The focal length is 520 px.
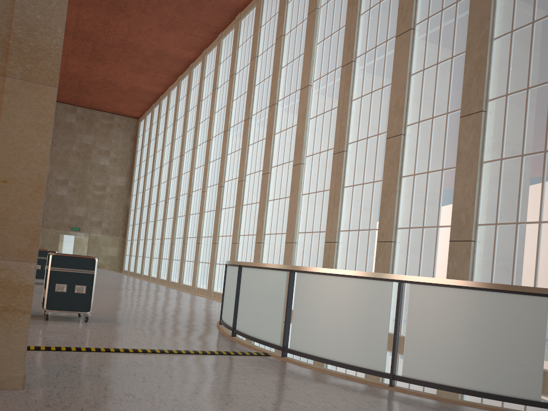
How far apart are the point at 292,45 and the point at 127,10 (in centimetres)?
1407

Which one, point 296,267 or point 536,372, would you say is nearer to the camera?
point 536,372

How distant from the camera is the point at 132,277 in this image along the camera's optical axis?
41.2 m

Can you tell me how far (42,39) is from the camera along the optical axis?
6214 mm

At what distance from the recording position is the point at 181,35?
37.7 metres

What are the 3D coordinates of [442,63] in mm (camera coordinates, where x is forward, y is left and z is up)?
(16359, -5087, 4272)

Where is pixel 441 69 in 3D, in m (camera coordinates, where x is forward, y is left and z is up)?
(16.35, -5.05, 4.08)

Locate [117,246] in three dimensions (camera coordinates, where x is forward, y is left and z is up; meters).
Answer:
(58.59, 17.68, -4.61)

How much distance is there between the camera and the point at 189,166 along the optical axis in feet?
131

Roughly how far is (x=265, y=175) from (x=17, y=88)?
20693 millimetres

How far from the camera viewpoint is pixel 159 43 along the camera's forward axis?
3935 cm

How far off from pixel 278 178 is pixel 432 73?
10351 mm

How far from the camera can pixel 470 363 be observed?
7.50 meters

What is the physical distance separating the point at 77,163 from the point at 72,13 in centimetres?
2442

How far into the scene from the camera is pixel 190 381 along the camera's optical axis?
7.08m

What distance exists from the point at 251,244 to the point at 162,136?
83.5 ft

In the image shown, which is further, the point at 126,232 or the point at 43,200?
the point at 126,232

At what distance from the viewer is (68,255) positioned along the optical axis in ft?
38.8

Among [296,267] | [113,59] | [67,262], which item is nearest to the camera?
[296,267]

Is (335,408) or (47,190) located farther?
(47,190)

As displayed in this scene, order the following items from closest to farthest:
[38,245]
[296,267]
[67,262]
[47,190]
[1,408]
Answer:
[1,408]
[38,245]
[296,267]
[67,262]
[47,190]

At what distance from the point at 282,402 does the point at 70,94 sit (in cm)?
5332

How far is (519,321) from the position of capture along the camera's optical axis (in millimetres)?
7350
